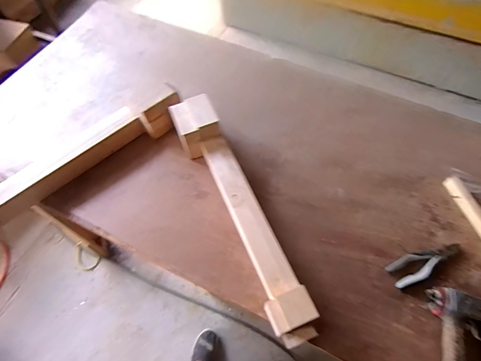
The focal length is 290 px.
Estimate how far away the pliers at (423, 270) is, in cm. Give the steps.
Edges: (389, 273), (458, 244)
Real span across the line of sight ≈ 18.1 cm
Apparent span = √((458 − 389)² + (273 − 244)²) = 75 px
Distance from the camera = focal length × real span / apparent span = 290 × 18.1 / 75 = 70.0 cm
